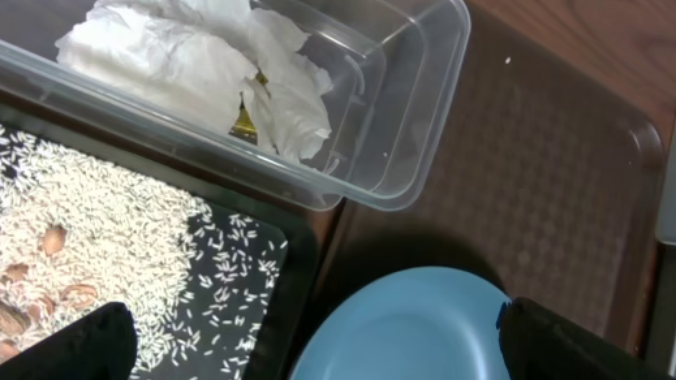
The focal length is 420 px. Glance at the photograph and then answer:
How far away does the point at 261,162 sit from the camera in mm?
221

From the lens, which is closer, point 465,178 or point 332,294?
point 332,294

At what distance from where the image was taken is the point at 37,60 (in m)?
0.163

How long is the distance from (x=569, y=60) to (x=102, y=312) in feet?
1.490

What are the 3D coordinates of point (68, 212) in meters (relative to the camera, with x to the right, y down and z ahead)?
(-0.165, 0.014, 0.249)

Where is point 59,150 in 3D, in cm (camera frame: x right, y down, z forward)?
(-17.1, -2.4, 24.8)

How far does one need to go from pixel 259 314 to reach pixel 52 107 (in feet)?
0.616

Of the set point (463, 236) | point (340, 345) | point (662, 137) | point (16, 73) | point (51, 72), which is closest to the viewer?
point (51, 72)

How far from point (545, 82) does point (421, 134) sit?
0.232 meters

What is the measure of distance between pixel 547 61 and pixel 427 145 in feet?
0.820

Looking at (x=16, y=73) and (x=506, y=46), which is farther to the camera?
(x=506, y=46)

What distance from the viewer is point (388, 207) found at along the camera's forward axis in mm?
218

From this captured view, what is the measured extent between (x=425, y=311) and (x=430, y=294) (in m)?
0.016

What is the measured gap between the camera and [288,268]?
0.982ft

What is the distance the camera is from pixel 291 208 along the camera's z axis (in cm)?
30.2

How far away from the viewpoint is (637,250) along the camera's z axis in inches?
16.78

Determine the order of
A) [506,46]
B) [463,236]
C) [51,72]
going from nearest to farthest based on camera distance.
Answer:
[51,72] < [463,236] < [506,46]

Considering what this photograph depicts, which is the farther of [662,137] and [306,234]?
[662,137]

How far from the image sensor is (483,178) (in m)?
0.367

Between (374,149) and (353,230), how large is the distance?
0.069 meters

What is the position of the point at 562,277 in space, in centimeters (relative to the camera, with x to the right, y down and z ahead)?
(20.0, 7.9, 39.2)

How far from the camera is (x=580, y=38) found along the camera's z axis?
422mm

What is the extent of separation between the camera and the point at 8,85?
0.787 feet
